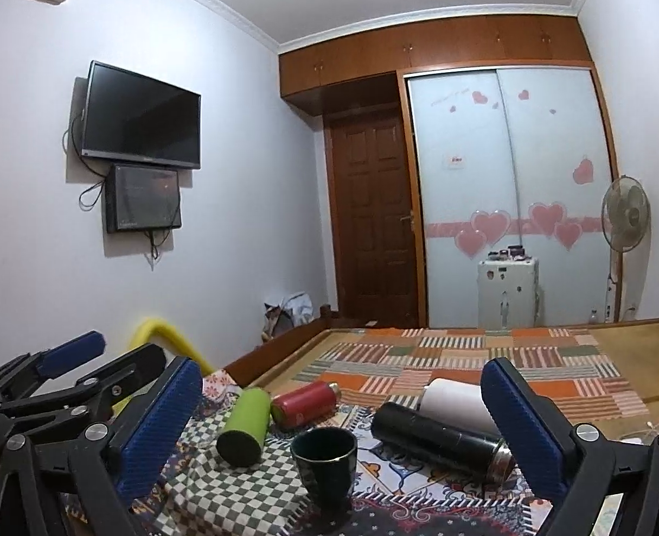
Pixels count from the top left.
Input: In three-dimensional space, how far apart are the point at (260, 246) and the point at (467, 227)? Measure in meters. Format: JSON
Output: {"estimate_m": 1.465}
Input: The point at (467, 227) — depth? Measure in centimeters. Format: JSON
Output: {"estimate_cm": 220.4}
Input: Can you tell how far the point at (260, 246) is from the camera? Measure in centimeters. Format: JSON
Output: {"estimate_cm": 231.8}
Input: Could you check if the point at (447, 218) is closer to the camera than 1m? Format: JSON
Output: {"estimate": false}
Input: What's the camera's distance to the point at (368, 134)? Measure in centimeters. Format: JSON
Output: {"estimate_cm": 299.7}
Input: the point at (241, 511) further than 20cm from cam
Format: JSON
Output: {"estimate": true}
